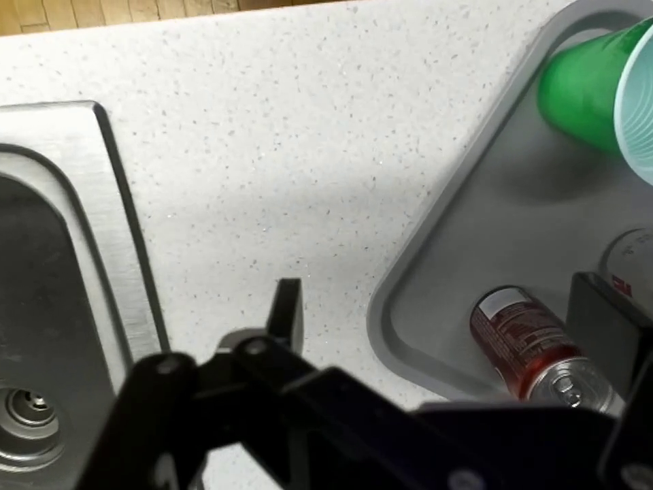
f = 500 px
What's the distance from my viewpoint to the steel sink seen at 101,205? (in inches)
13.5in, roughly.
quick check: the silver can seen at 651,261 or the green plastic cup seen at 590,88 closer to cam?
The green plastic cup, it seems.
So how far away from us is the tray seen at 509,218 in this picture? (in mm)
366mm, roughly.
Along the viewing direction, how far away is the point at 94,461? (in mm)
84mm from the camera.
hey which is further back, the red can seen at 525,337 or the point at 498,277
The point at 498,277 is more distant.
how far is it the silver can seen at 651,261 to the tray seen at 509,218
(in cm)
Roughly 9.7cm.
